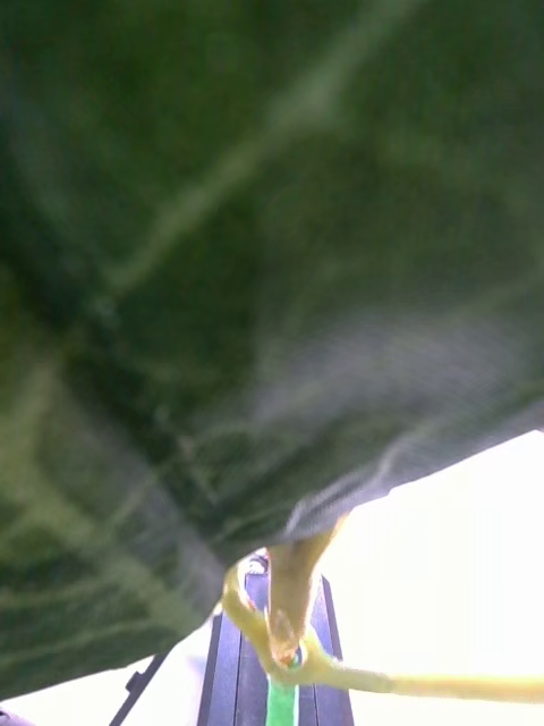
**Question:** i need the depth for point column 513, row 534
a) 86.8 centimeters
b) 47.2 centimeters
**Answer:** b) 47.2 centimeters

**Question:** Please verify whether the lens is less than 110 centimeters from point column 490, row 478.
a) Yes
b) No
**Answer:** a) Yes

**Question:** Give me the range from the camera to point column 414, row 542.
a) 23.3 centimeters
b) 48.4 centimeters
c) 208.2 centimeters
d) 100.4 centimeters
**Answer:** b) 48.4 centimeters

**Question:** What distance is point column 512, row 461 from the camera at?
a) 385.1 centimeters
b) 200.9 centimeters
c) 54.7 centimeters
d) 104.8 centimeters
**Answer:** c) 54.7 centimeters

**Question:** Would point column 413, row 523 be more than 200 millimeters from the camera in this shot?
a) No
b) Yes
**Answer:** b) Yes

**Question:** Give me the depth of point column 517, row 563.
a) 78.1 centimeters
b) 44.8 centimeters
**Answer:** b) 44.8 centimeters

